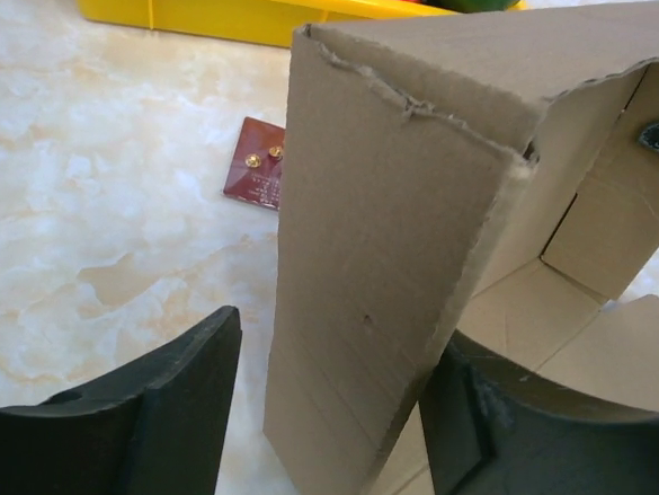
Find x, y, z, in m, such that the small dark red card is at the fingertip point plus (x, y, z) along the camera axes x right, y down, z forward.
-0.045, -0.080, 0.153

